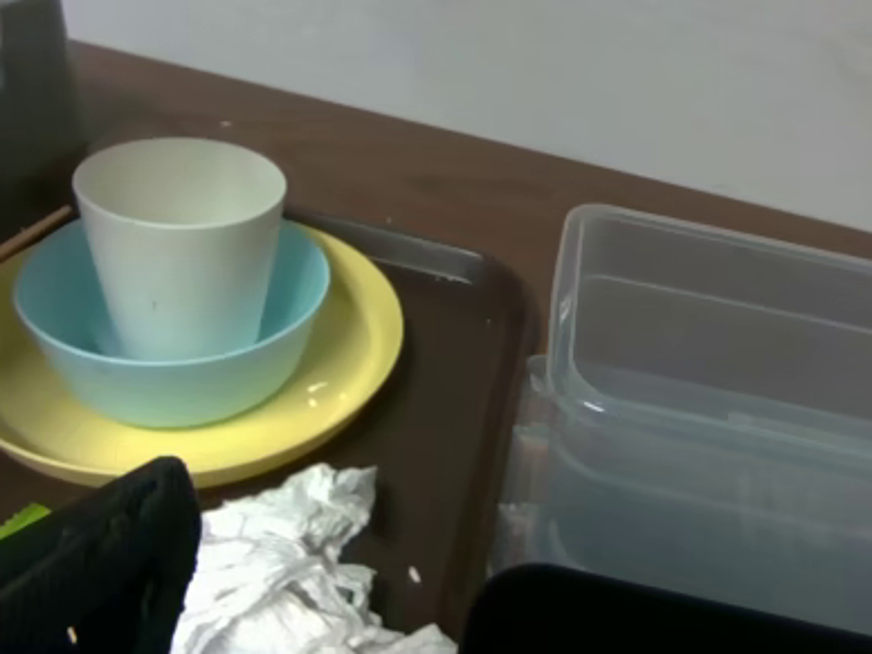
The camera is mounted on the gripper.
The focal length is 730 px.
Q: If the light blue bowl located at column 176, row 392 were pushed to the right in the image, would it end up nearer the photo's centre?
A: yes
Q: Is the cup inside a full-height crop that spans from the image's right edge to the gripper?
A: no
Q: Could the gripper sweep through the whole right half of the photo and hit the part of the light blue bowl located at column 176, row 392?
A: no
